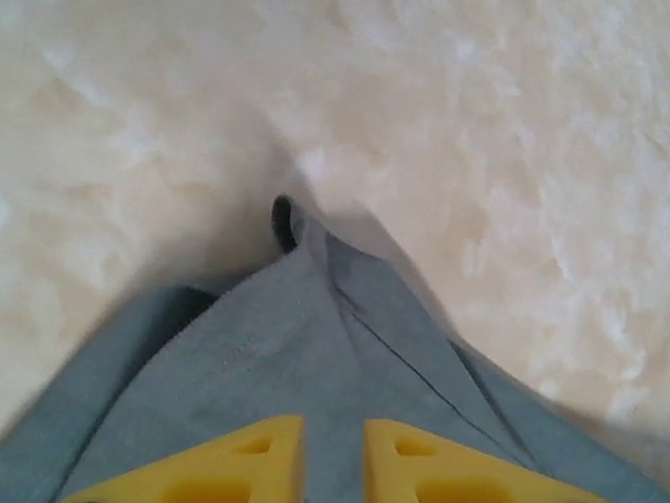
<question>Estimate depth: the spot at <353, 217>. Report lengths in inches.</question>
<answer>I'd say 8.3 in.</answer>
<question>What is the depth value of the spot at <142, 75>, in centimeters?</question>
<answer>It's about 17.3 cm away.</answer>
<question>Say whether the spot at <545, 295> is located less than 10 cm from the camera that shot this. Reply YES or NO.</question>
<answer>NO</answer>
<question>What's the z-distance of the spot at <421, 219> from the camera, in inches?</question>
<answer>8.8 in, roughly.</answer>
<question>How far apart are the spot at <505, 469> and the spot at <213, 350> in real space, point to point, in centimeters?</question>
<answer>Somewhere around 12.0 cm.</answer>
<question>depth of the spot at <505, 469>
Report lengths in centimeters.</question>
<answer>Looks like 7.4 cm.</answer>
